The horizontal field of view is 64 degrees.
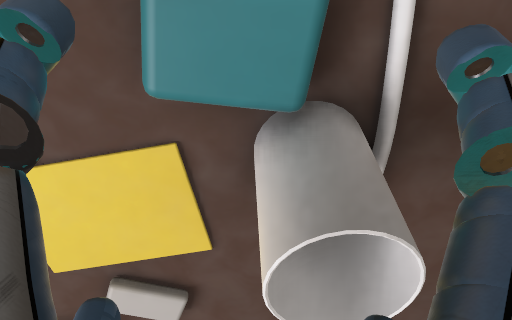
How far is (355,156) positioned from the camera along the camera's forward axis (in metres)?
0.283

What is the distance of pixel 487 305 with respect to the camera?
47mm

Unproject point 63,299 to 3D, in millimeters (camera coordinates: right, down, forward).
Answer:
(-229, 166, 485)

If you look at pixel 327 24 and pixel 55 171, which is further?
pixel 55 171

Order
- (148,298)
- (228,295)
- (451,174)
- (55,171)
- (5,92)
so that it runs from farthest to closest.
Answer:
(228,295)
(148,298)
(451,174)
(55,171)
(5,92)

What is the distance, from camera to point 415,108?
35.1cm

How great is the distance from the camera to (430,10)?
302 mm

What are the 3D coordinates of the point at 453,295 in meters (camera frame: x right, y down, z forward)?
(0.024, 0.017, 0.050)

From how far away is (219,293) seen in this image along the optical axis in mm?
490

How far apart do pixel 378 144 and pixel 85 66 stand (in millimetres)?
250

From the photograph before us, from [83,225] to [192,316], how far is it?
0.635 ft

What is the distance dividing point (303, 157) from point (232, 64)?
0.080 metres

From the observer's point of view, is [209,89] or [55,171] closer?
[209,89]

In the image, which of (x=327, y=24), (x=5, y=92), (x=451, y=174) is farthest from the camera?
(x=451, y=174)

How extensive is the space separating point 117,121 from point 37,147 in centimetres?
29.8

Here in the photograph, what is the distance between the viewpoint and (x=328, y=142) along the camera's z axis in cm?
29.1

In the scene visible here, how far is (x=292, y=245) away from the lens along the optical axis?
0.229 meters

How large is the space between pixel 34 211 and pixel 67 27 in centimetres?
5.3

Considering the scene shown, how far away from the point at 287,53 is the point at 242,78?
0.035 meters

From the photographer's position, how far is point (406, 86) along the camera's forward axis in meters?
0.338

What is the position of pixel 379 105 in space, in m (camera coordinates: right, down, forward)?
(0.105, -0.047, 0.348)

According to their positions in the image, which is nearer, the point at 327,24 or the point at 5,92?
the point at 5,92

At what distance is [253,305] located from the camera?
1.664 feet
